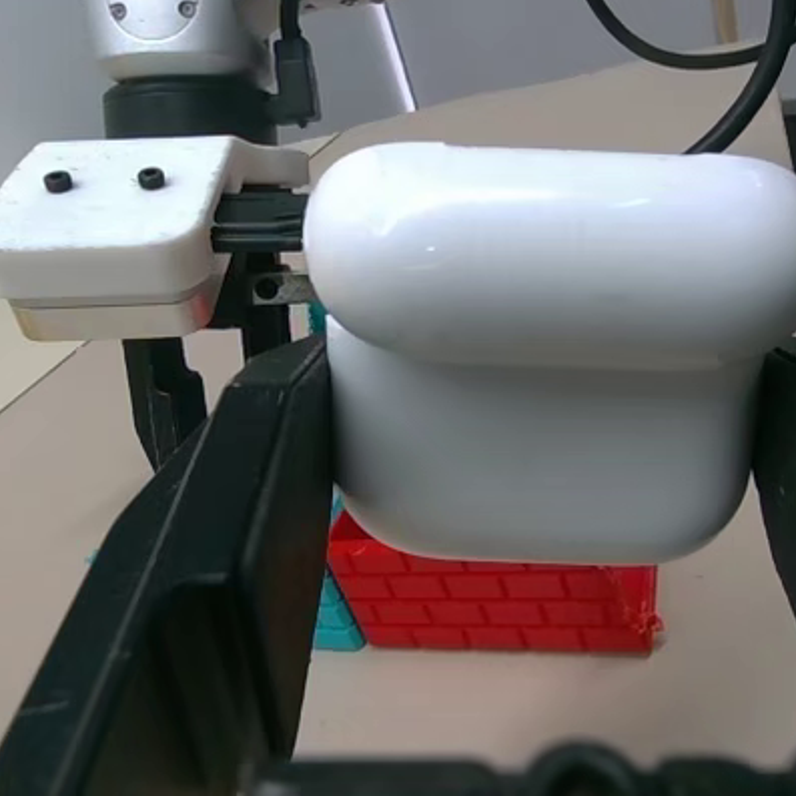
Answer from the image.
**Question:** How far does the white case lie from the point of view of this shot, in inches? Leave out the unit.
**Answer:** 2.8

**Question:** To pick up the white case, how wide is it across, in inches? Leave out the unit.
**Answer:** 1.8

